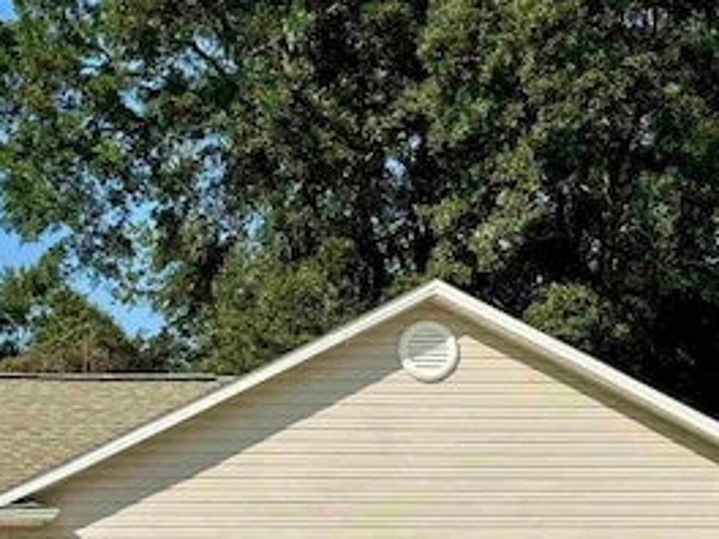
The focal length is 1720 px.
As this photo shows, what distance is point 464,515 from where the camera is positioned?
16.7 metres

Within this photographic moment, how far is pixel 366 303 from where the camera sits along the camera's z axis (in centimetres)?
3264

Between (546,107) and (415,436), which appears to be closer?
(415,436)

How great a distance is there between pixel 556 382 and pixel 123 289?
18.8 metres

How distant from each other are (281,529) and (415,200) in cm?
1693

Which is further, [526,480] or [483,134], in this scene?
[483,134]

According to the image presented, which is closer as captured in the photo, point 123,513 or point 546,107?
point 123,513

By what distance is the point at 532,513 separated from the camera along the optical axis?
55.3 ft

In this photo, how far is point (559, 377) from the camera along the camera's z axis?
56.7ft

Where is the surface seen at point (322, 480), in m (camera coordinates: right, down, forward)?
(-0.35, 2.02, 16.46)

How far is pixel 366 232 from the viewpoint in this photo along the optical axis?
32753 millimetres

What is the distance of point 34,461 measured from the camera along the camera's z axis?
1739 cm

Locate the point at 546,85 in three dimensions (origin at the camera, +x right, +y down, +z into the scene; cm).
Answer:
(309, -306, 2977)

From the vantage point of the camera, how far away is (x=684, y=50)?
102ft

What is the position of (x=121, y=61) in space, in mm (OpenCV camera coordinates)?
(-4728, -4139, 34198)

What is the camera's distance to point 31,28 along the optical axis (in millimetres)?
34790

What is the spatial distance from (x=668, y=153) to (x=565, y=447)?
605 inches

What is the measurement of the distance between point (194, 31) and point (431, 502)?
19040 mm

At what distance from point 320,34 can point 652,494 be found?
56.2 feet

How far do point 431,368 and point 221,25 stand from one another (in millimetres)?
18112

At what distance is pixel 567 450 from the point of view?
17.2m
